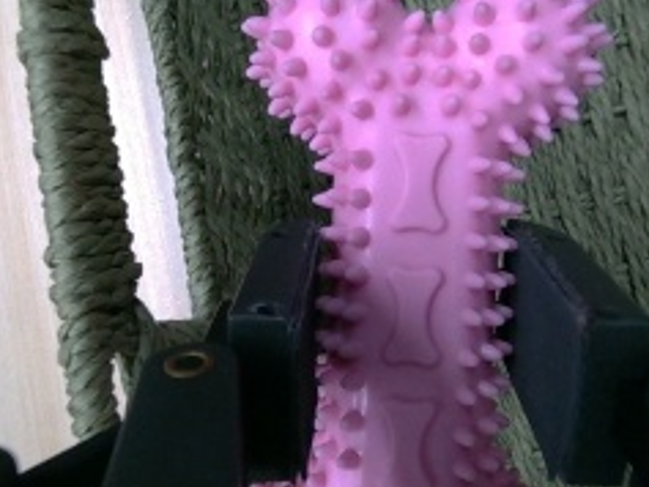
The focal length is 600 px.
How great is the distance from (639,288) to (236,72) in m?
0.15

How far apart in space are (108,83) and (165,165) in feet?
0.14

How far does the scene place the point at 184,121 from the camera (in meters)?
0.14

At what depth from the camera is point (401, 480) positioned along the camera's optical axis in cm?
7.9

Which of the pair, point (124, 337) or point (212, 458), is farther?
point (124, 337)

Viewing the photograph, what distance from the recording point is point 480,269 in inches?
3.08

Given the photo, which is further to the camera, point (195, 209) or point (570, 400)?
point (195, 209)

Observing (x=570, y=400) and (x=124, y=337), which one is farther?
(x=124, y=337)

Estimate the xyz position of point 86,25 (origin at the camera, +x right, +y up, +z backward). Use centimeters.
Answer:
(-4.2, 3.9, -10.6)

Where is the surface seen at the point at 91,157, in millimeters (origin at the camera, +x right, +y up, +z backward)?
(-39, 15, -101)

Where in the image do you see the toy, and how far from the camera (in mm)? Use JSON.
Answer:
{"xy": [417, 233], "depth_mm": 78}

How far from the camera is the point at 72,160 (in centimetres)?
9.8

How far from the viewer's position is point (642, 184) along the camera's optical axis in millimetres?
180

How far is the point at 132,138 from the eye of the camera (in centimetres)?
23.1

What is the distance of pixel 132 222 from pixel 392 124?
6.79 inches

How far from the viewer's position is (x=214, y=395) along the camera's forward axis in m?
0.06

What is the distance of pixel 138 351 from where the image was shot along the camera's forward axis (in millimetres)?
96

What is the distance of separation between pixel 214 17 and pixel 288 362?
149 mm
